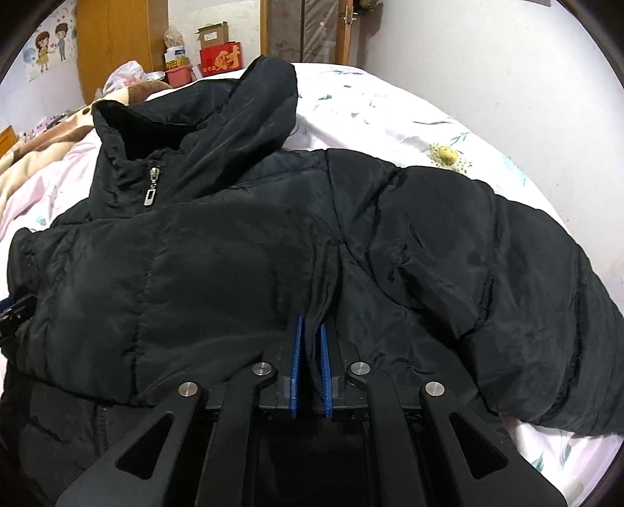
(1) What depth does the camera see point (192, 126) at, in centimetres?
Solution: 27
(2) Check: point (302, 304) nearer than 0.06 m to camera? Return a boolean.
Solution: false
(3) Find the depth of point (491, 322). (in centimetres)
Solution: 9
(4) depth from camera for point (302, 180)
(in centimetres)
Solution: 19
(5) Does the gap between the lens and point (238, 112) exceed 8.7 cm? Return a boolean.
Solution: true
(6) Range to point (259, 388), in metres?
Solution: 0.07
